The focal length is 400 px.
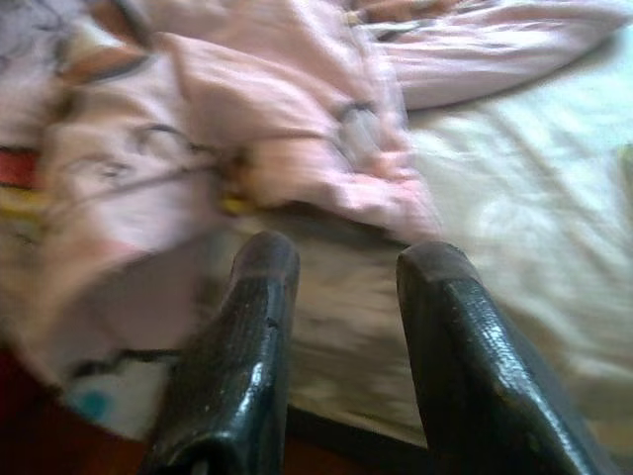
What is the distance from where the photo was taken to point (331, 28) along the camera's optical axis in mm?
319

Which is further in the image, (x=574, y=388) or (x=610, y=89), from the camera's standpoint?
(x=610, y=89)

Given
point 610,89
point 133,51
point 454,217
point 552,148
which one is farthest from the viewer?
point 610,89

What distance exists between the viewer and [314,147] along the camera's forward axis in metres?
0.256

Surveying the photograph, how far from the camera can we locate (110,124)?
0.244 m

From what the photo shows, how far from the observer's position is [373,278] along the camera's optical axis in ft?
0.973

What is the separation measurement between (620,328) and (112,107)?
368 mm

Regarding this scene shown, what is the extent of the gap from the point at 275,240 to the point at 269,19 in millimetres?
264

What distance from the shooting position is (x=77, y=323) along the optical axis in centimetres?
23.9

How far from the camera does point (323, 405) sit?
397 mm

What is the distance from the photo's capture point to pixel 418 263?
88mm

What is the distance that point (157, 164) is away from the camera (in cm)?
24.8

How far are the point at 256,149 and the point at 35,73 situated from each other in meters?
0.192

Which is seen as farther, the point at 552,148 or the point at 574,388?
the point at 552,148

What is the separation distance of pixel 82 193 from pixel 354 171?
0.166 m

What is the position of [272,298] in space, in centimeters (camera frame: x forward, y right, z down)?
(6.9, -0.7, 1.1)

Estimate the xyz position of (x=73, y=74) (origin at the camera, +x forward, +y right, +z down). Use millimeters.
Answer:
(257, -155, -103)

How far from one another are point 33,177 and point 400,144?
0.263m

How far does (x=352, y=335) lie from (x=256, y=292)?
0.800 feet

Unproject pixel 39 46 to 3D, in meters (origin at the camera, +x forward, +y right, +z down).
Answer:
(0.330, -0.227, -0.156)

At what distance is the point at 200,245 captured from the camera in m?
0.293

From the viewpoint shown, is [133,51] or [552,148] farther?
[552,148]

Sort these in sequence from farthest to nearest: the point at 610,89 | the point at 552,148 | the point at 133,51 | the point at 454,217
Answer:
the point at 610,89
the point at 552,148
the point at 454,217
the point at 133,51
